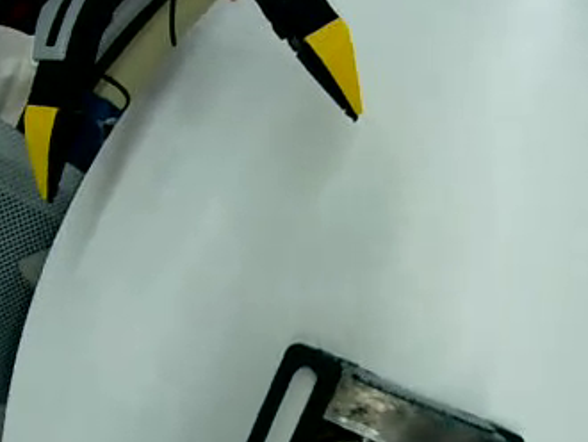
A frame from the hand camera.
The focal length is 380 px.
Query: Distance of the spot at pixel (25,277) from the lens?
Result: 9.9 in
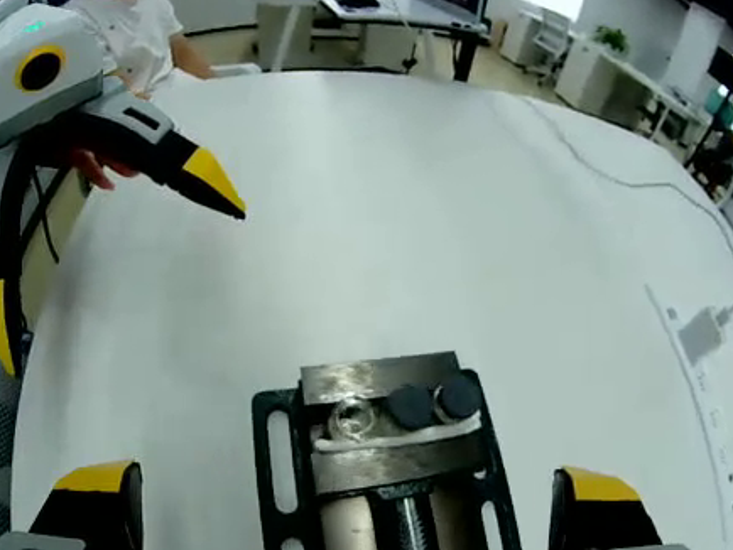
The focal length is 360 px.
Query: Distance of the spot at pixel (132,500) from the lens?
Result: 2.8 in
